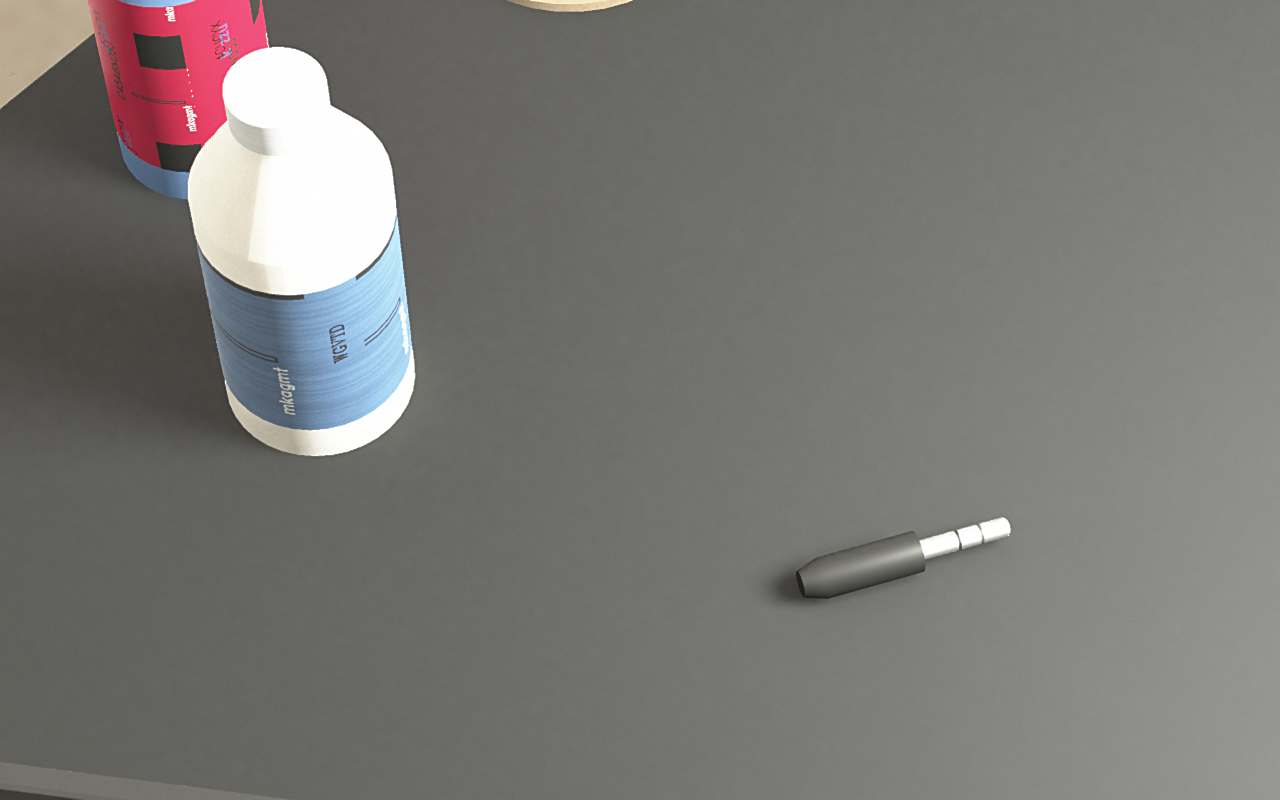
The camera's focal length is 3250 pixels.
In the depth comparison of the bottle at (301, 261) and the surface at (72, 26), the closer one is the bottle at (301, 261).
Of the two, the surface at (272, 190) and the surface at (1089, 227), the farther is the surface at (1089, 227).
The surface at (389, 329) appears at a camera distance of 1.011 m.
